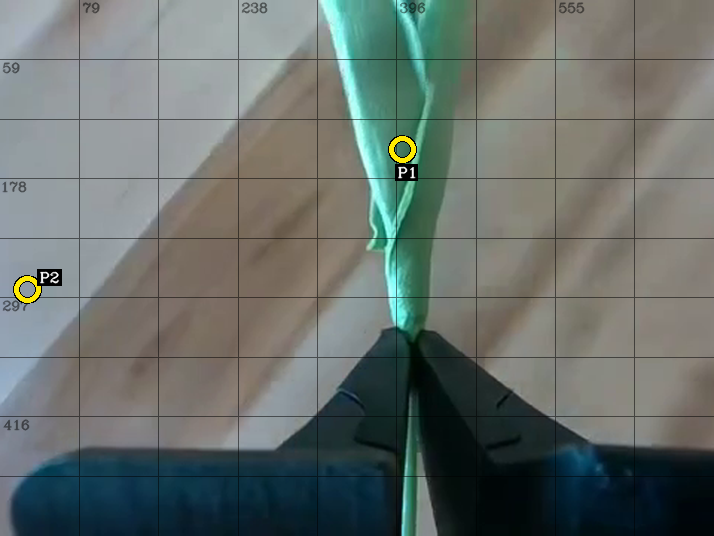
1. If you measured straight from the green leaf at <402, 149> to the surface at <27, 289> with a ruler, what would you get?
From the green leaf at <402, 149> to the surface at <27, 289> it is 3.5 in.
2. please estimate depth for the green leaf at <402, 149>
From where the picture was taken, the green leaf at <402, 149> is about 4.0 in away.
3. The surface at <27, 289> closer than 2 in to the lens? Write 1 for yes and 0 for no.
0
